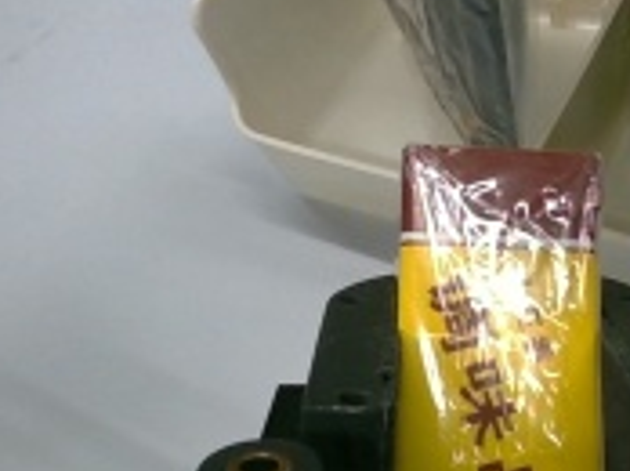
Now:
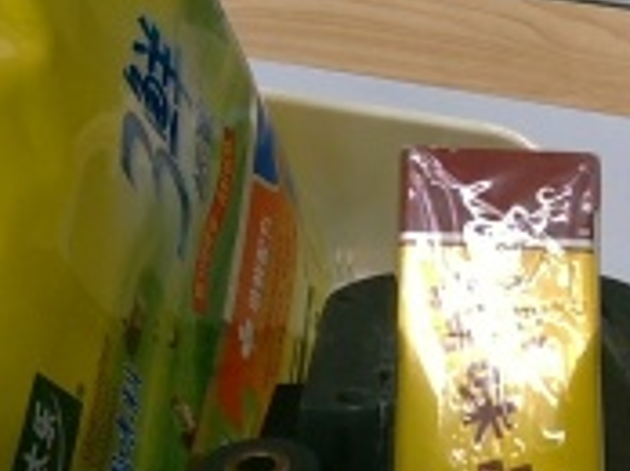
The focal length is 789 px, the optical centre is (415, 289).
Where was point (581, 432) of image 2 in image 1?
moved
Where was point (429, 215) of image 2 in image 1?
moved
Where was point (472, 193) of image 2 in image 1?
moved
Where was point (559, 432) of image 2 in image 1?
moved
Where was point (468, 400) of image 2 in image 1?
moved
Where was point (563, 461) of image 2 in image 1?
moved
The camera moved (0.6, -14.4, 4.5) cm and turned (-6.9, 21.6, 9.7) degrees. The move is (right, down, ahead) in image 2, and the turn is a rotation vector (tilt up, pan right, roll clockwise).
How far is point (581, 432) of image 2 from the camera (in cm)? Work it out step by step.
Same point in image 1: it moved, so can't triangulate
Estimated depth ≈ 9.0 cm
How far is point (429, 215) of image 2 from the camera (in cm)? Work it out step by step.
Same point in image 1: it moved, so can't triangulate
Estimated depth ≈ 9.6 cm
